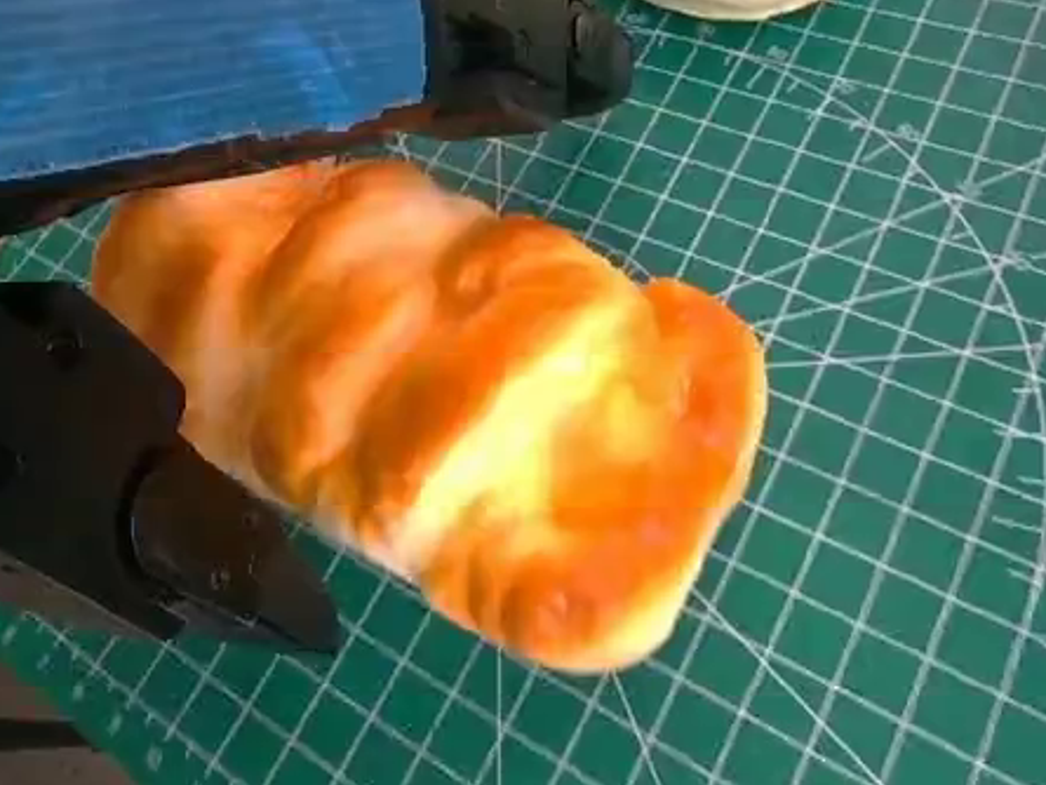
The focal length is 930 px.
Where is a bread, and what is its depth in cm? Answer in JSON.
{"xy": [515, 424], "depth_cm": 12.4}
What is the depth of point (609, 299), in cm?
13.2
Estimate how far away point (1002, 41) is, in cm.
18.1
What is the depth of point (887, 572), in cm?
13.9
